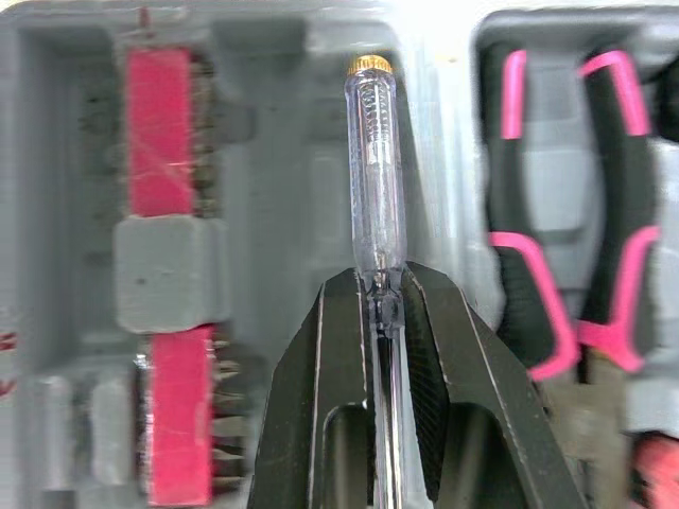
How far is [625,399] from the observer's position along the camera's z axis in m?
0.13

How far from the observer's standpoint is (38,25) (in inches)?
4.27

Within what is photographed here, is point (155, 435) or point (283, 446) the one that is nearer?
point (283, 446)

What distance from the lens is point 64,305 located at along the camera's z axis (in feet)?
0.39

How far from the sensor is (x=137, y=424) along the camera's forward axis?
11.6 cm

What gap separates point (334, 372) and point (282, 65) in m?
0.10

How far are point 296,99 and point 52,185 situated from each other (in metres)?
0.07

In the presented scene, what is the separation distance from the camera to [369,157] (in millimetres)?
101

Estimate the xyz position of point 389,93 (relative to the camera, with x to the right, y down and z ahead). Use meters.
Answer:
(0.013, -0.040, 0.104)

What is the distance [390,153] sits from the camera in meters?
0.10

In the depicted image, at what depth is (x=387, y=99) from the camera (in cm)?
10.4

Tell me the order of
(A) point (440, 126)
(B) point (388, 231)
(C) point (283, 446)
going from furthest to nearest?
1. (A) point (440, 126)
2. (B) point (388, 231)
3. (C) point (283, 446)

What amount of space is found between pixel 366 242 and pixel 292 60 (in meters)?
0.06

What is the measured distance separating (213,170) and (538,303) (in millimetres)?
100

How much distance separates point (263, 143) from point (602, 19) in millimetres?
105

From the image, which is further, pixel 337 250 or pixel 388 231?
pixel 337 250

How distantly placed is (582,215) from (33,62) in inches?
6.42

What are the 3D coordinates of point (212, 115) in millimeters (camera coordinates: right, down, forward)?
(-36, -40, 121)

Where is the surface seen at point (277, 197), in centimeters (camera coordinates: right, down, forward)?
(-1.8, -1.6, 12.6)

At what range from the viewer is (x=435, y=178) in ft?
0.39

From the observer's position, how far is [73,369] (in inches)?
4.65

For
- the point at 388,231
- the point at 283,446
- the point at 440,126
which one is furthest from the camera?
the point at 440,126
